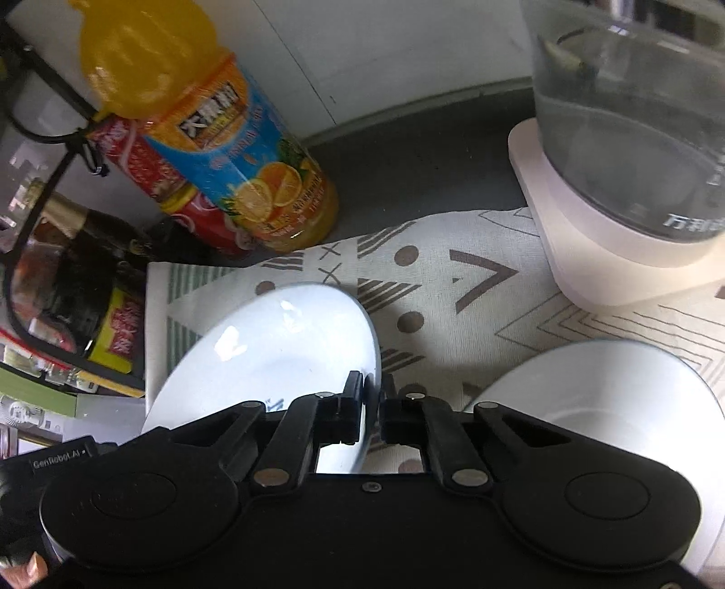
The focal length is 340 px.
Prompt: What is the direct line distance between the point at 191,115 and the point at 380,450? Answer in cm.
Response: 22.4 cm.

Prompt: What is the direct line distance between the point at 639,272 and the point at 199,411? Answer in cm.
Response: 28.4 cm.

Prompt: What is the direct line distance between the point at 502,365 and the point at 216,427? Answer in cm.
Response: 15.1 cm.

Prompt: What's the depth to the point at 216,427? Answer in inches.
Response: 3.0 in.

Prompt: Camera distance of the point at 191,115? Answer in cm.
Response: 14.9 cm.

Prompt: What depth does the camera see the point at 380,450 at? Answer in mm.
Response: 187 mm.

